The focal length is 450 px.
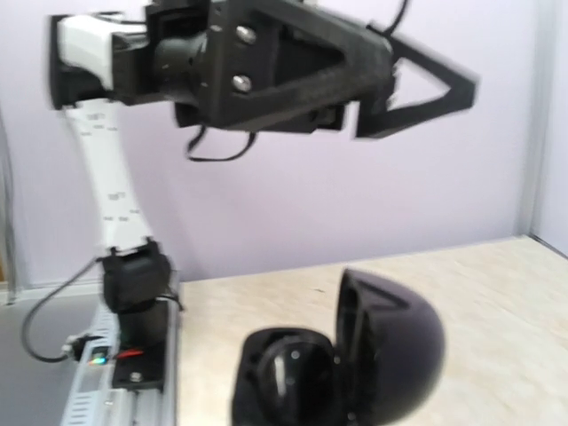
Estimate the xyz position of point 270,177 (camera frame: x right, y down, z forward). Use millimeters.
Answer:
(-16, -62, 792)

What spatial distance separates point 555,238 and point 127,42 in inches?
35.03

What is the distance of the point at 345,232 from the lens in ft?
2.81

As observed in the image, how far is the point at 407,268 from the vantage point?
0.78 meters

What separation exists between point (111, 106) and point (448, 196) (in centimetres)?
65.0

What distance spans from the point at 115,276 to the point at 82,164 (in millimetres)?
294

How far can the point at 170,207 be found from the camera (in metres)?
0.78

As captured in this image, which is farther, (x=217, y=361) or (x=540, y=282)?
(x=540, y=282)

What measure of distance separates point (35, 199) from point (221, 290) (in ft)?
1.18

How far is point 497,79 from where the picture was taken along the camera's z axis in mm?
806

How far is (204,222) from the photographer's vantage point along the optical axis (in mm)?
799

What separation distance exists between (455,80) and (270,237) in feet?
2.10

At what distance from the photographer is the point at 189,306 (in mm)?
697

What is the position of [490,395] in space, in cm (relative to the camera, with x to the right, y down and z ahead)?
(24.3, 21.0, 47.2)

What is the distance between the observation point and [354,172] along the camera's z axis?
2.680 feet

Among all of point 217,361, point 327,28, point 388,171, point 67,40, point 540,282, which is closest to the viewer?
point 327,28

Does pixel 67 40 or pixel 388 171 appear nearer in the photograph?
pixel 67 40

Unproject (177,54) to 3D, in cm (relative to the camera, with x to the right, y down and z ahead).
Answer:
(-6.3, -9.9, 27.1)

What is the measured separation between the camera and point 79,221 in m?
0.75

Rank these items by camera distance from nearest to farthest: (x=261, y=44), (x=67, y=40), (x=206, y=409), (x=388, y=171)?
(x=261, y=44)
(x=67, y=40)
(x=206, y=409)
(x=388, y=171)

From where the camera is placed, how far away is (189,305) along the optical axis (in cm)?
70.0

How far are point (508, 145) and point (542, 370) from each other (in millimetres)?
513

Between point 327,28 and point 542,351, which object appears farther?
point 542,351
